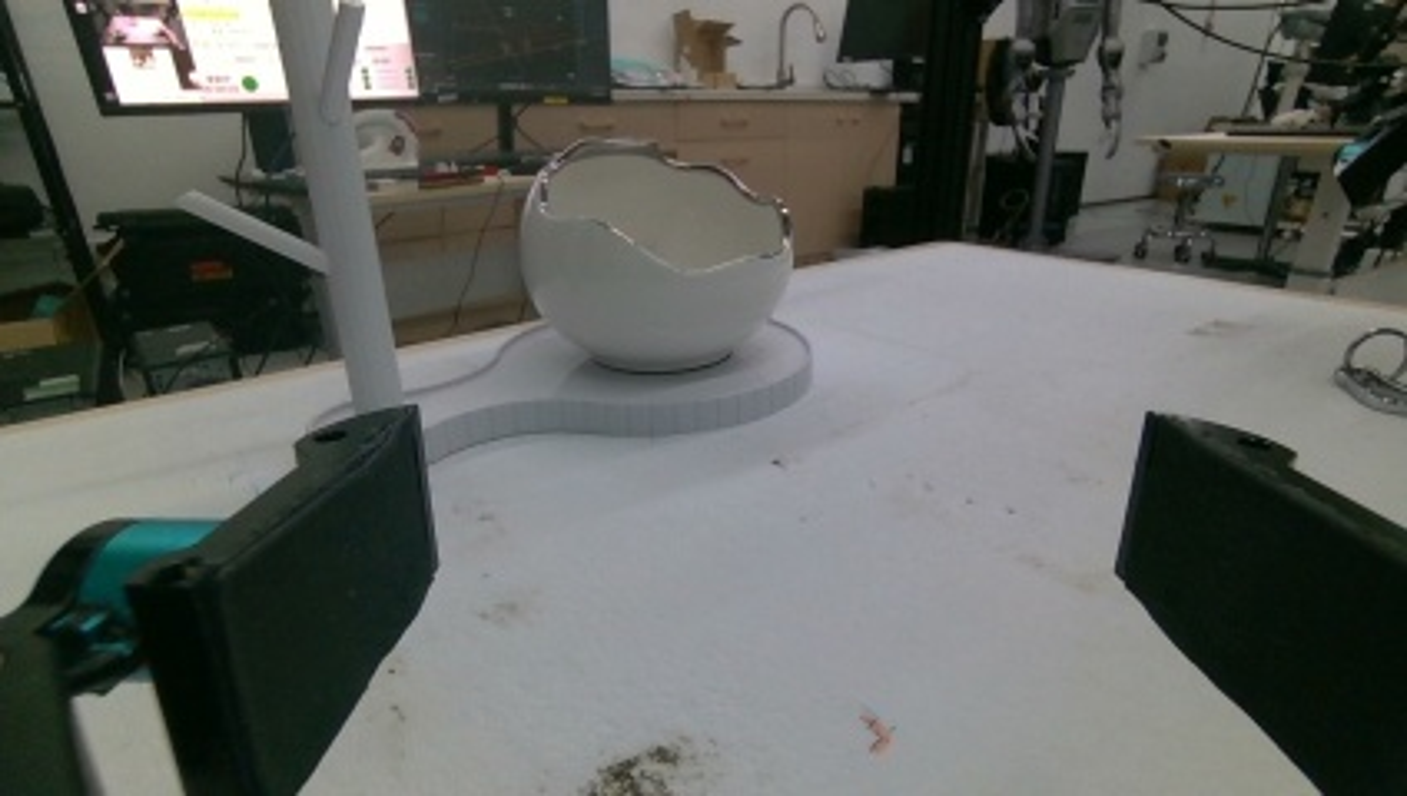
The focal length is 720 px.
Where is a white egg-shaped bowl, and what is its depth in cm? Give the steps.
Location: (655, 263)
Edges: (523, 219), (774, 303)
Apparent span = √((774 - 523)² + (303 - 219)²) = 265 px
Physical span ≈ 12.3 cm
Depth = focal length × physical span / apparent span = 720 × 12.3 / 265 = 33.4 cm
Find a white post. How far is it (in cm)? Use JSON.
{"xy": [340, 200], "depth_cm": 26.4}
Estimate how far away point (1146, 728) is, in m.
0.167
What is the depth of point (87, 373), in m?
1.256
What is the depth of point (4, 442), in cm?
31.8
